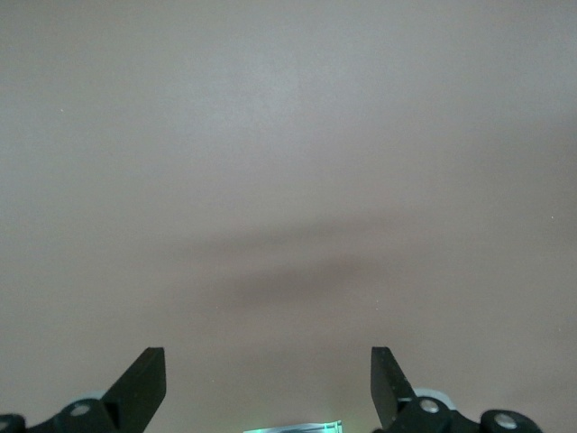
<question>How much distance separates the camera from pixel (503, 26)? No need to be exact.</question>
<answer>approx. 54 cm</answer>
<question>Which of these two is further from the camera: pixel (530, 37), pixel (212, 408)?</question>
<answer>pixel (212, 408)</answer>
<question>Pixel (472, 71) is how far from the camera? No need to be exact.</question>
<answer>approx. 55 cm</answer>
